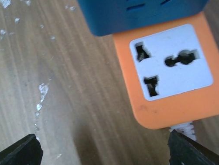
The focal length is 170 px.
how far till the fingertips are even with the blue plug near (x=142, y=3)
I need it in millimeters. 7
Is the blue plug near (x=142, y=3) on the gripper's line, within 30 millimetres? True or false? false
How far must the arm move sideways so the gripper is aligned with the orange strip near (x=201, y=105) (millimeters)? right 48
